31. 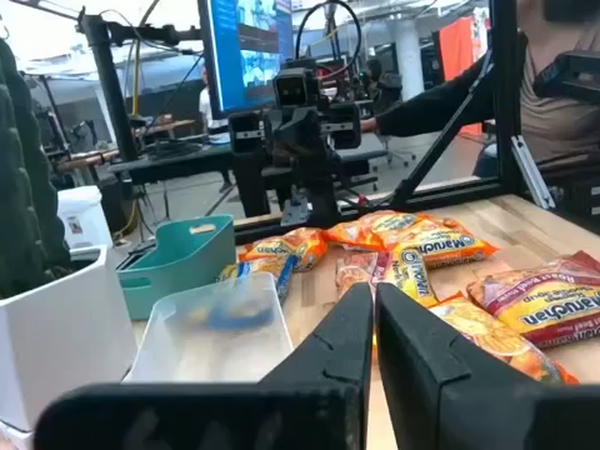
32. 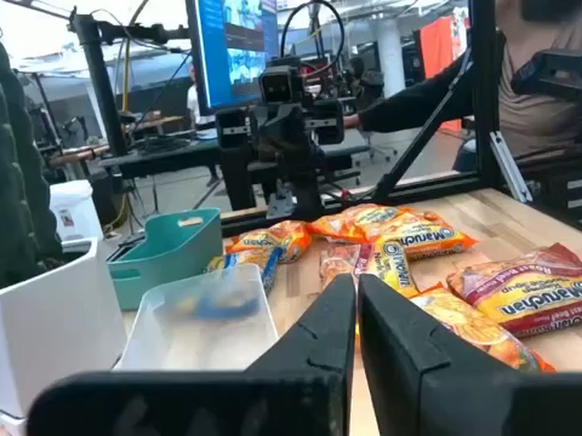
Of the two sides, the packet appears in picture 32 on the right.
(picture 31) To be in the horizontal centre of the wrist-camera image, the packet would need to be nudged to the left.
